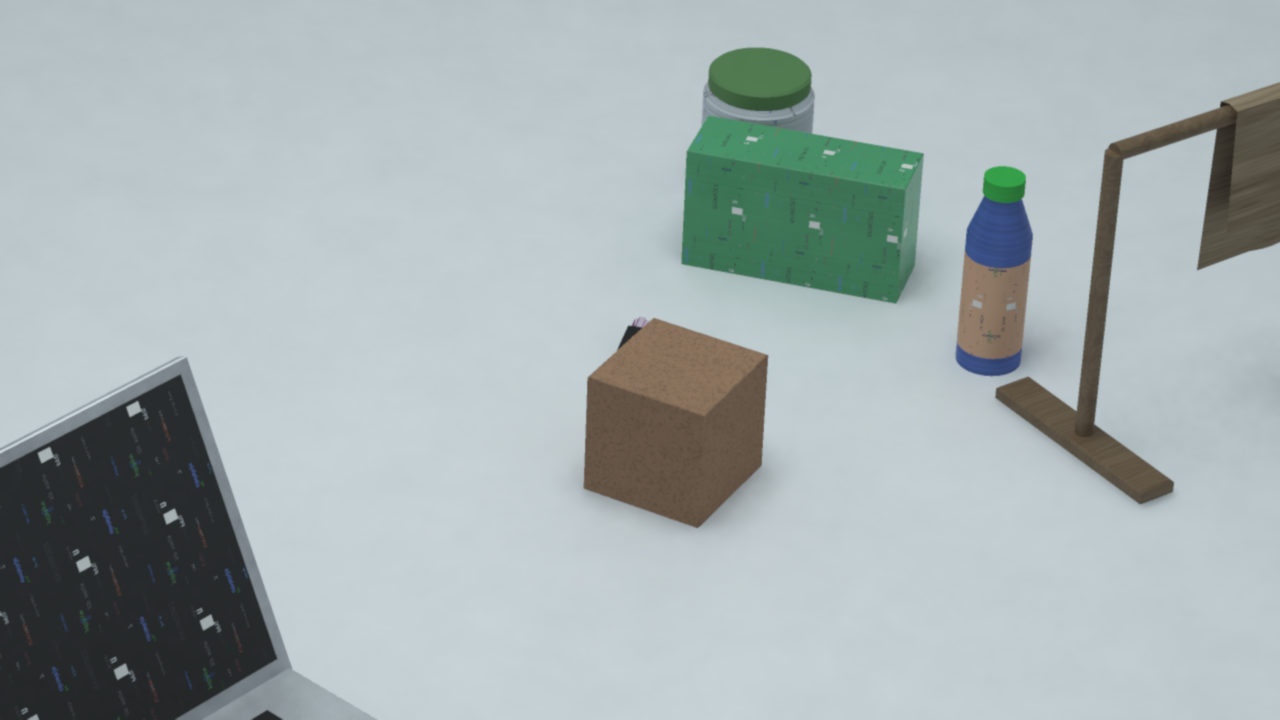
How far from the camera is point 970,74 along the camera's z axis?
3.457 metres

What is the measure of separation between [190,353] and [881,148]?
53.3cm

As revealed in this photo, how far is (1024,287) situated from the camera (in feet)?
9.971

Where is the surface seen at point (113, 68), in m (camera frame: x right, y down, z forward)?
(-0.423, -0.234, 3.414)

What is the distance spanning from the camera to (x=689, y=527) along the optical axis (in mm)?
2889

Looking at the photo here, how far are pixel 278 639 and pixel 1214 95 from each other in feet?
3.555

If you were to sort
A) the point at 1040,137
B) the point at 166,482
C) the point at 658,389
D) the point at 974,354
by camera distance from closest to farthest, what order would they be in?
the point at 166,482 → the point at 658,389 → the point at 974,354 → the point at 1040,137

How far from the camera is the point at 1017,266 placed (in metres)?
3.022

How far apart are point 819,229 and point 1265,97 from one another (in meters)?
0.374

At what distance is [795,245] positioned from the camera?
123.88 inches

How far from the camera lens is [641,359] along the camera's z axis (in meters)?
2.895

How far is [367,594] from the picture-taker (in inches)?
110.59

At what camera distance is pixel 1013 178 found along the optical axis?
3004 millimetres

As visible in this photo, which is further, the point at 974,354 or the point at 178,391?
the point at 974,354

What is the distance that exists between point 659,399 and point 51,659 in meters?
0.483

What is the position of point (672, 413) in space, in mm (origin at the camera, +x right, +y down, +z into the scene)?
(22, 36, 2852)

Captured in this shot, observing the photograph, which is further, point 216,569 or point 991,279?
point 991,279

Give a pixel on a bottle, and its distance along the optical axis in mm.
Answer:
[995, 277], 3023 mm
